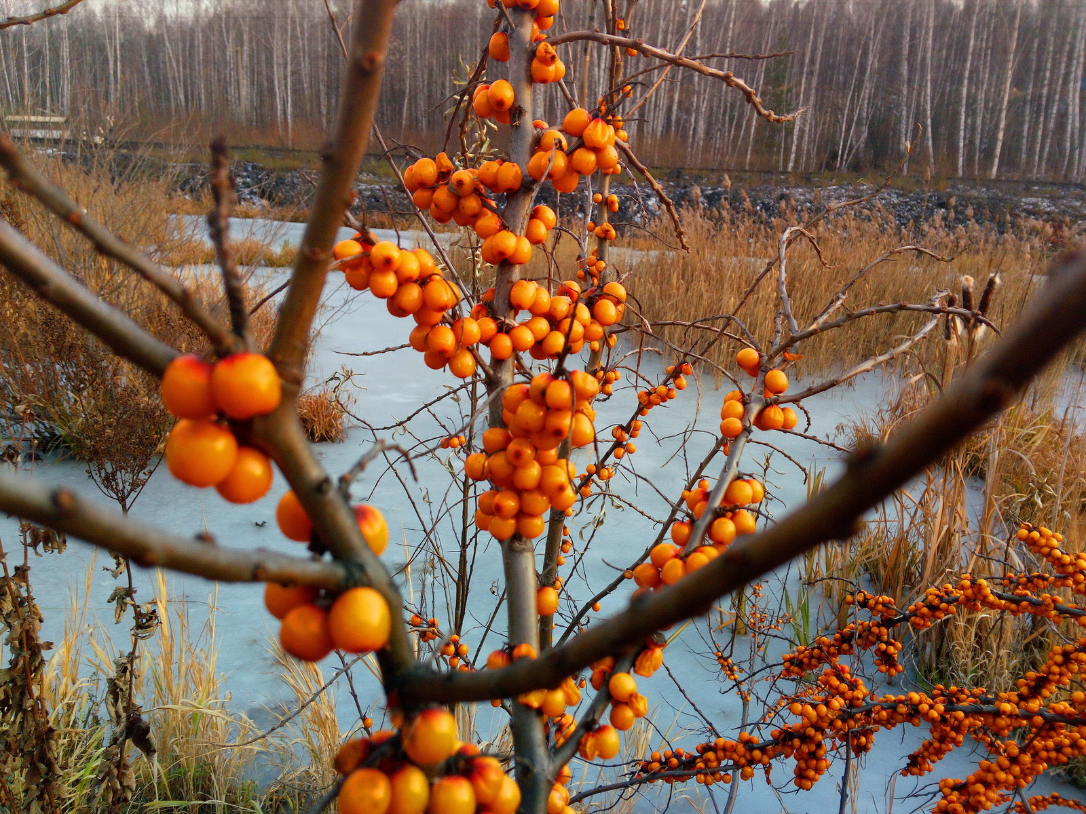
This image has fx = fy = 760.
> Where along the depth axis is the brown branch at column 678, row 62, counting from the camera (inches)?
7.3
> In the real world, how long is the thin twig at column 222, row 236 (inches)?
0.8
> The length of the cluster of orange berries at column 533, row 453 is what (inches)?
1.5
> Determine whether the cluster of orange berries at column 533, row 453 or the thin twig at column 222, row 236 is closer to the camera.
thin twig
